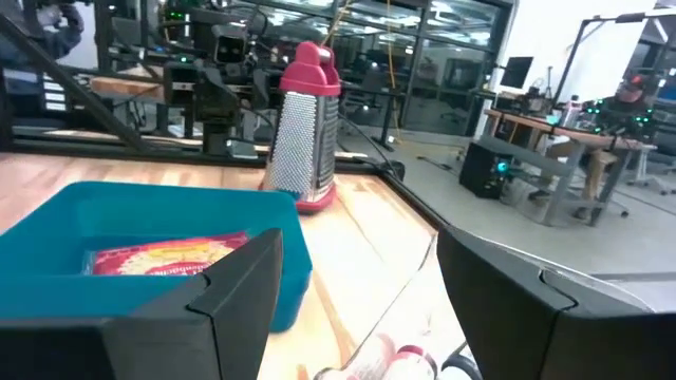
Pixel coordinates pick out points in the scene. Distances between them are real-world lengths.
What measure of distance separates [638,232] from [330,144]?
381.1 cm

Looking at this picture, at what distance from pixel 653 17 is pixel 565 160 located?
1.367 metres

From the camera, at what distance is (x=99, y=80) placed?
4.785 ft

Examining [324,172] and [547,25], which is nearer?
[324,172]

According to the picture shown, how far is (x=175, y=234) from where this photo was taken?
1.424 feet

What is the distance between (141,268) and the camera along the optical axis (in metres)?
0.339

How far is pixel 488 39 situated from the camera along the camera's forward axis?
16.422ft

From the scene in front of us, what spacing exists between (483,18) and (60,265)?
571.0cm

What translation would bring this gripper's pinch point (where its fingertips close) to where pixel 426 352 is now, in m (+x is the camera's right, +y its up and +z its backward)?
(0.056, -0.104, -0.146)

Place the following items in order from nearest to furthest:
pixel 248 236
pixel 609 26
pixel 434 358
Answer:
pixel 434 358 → pixel 248 236 → pixel 609 26

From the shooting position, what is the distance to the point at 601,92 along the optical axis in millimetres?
3258

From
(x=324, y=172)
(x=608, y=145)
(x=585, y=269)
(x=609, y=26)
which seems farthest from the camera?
(x=609, y=26)

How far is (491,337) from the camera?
3.06 inches

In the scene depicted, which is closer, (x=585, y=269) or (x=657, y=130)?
(x=585, y=269)

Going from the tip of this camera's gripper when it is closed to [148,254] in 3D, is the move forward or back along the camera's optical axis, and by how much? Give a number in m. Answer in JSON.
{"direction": "forward", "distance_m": 0.254}

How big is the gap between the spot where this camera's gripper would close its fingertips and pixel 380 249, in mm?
394

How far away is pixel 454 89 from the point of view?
5.157 metres

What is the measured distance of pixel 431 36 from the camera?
4906 mm

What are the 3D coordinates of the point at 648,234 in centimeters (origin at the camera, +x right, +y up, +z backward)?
(283.9, -43.4, -310.2)

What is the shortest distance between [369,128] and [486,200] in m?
2.203

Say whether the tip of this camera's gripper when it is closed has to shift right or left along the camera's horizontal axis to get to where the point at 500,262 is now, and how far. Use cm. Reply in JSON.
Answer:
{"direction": "right", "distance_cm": 2.7}

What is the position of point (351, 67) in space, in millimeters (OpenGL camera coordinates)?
(195, 1657, -4723)

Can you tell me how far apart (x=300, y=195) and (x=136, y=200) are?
224mm

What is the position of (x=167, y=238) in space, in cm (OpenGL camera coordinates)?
(-21.3, -6.3, -42.9)

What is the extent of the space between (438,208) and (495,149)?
0.979 m

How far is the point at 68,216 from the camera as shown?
37.0 centimetres
